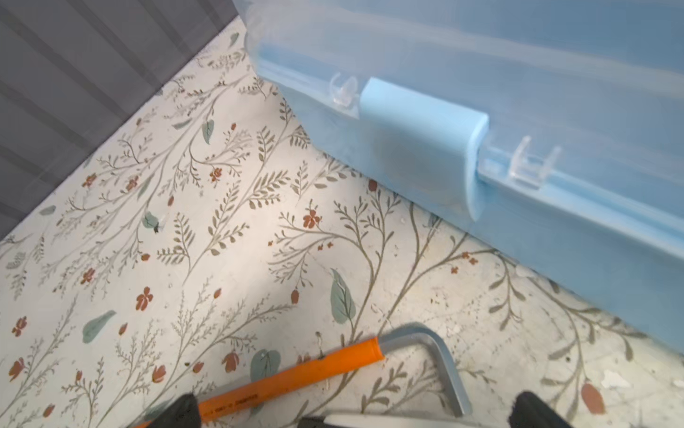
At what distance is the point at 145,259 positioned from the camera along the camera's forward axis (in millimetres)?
266

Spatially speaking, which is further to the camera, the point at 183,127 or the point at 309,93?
the point at 183,127

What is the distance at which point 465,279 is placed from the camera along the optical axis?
0.16 m

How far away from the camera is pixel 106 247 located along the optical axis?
293mm

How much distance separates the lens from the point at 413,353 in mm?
155

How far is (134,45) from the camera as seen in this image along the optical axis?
0.41 meters

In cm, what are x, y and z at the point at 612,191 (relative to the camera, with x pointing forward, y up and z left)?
(8.2, 0.6, -7.2)

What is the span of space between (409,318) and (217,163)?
0.21m

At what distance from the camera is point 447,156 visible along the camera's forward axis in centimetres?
11.1

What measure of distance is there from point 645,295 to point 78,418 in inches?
12.57

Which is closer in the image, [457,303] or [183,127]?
[457,303]

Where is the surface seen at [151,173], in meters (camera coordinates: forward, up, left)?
(0.321, 0.036, 0.185)

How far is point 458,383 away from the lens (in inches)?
5.35

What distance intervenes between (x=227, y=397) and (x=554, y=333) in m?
0.17

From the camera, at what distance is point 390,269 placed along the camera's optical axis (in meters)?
0.18

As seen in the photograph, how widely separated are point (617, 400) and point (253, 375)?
0.570ft

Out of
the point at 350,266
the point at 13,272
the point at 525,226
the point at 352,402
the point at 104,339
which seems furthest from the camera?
the point at 13,272

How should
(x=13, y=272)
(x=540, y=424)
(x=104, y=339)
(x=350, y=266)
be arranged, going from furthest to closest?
(x=13, y=272)
(x=104, y=339)
(x=350, y=266)
(x=540, y=424)

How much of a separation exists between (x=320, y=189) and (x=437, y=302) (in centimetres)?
11.0

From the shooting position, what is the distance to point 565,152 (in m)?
0.09

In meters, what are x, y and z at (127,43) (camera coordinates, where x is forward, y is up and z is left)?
(0.402, 0.190, 0.256)

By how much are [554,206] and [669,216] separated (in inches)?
0.98

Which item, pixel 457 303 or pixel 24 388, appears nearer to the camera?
pixel 457 303
